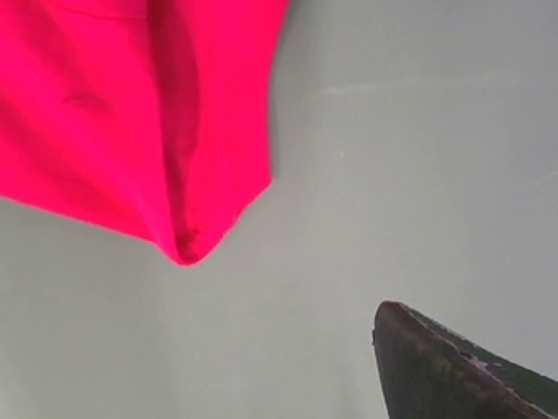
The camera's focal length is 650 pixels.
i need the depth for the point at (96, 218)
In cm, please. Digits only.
24.6
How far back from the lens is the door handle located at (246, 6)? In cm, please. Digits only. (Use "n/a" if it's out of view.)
n/a
